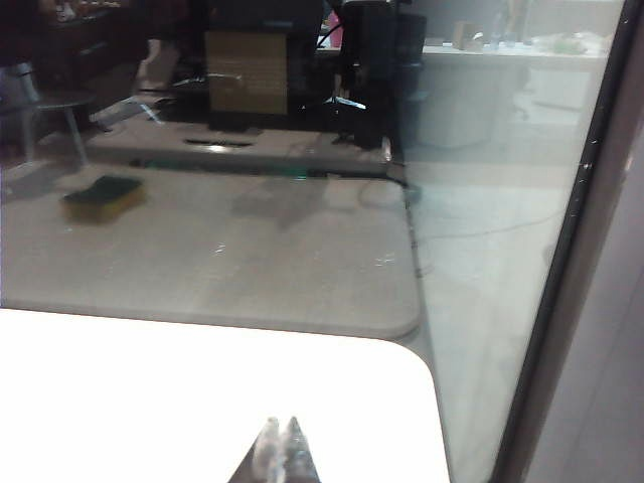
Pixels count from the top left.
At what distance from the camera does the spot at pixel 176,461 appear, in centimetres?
31.6 cm

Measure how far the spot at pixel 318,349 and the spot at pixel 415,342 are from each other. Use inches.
3.9 in

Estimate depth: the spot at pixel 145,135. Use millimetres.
979 mm

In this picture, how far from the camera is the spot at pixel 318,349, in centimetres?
42.7 cm

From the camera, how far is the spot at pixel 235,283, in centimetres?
53.3 cm

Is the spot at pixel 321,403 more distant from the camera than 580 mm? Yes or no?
No

